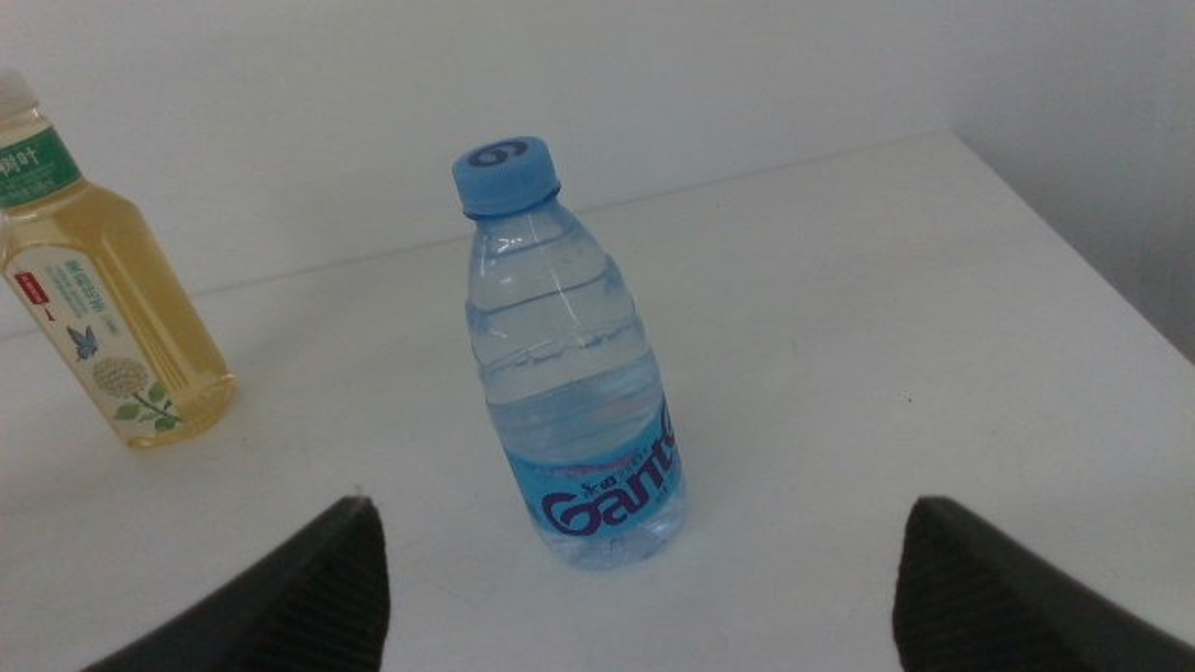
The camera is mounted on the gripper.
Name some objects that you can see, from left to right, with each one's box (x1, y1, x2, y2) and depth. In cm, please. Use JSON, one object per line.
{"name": "yellow tea bottle", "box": [0, 69, 235, 446], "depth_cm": 42.6}
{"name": "blue water bottle", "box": [454, 136, 685, 569], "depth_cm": 28.4}

